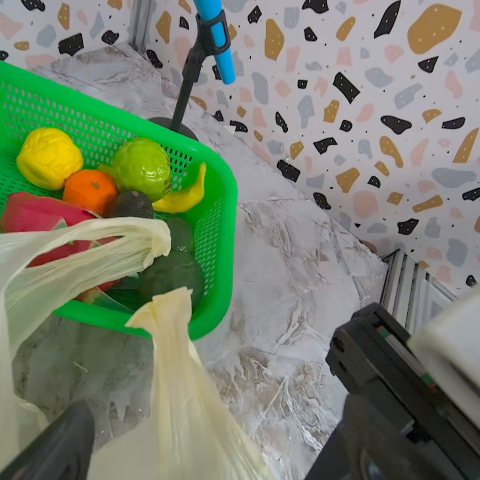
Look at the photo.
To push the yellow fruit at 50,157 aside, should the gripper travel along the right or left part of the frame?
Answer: Left
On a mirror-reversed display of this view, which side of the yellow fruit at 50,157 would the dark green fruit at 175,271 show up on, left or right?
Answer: Left
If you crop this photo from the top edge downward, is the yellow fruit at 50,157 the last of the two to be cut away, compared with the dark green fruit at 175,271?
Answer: No
